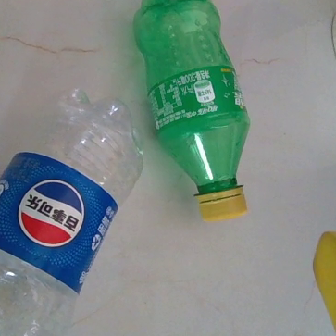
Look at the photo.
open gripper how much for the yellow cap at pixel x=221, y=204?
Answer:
1.6 cm
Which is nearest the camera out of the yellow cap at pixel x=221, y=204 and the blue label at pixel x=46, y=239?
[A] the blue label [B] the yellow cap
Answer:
[A]
